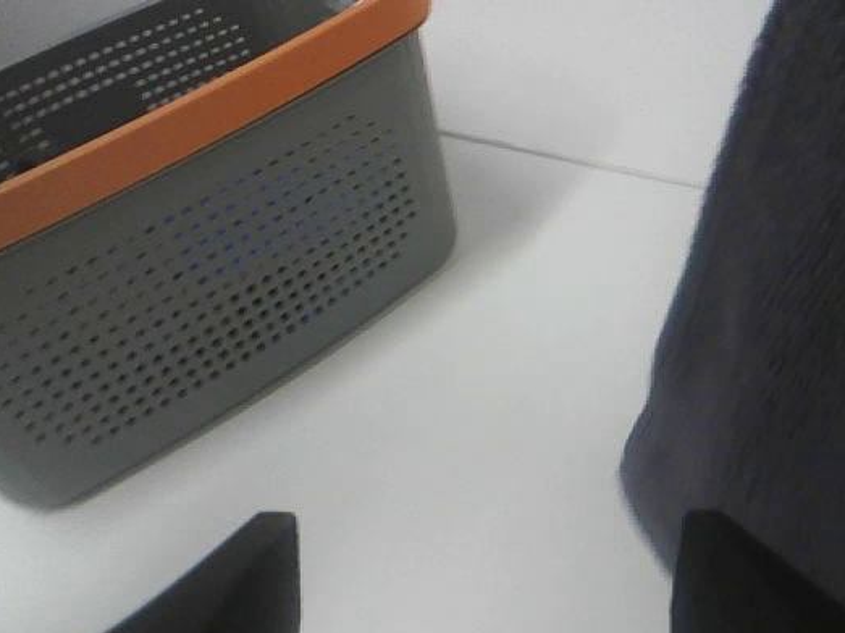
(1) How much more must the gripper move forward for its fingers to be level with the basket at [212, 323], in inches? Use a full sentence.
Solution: Along where the gripper points, the separation between its tips and the basket at [212, 323] is 13in.
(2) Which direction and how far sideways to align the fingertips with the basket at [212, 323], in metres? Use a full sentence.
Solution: The arm's lateral step to align the jaws with the basket at [212, 323] is 0.14m left.
